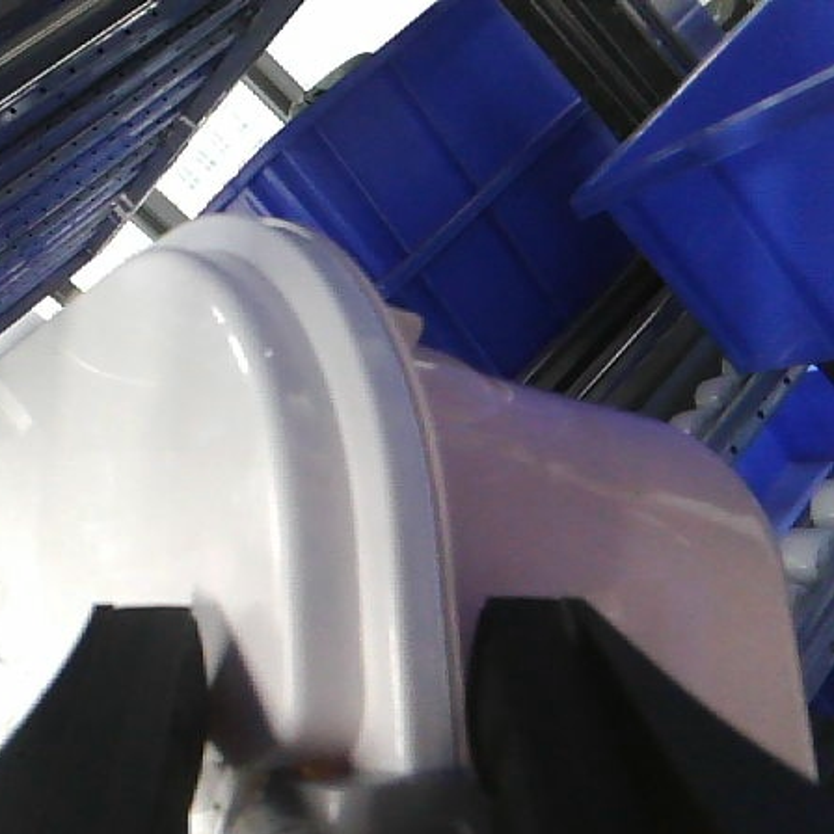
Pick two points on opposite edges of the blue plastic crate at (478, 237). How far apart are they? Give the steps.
True size ≈ 29.9 cm
Edge pixels: (335, 86), (562, 325)
Size in the image = √((562 - 335)² + (325 - 86)²) = 330 px
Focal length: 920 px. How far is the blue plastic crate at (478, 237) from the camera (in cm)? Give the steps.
Depth = focal length · true size / size in the image = 920 · 29.9 / 330 = 83.4 cm
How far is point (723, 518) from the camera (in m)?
0.15
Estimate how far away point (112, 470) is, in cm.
14.3
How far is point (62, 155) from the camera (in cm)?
102.4
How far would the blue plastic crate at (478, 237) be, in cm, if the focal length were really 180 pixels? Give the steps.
Depth = focal length · true size / size in the image = 180 · 29.9 / 330 = 16.3 cm
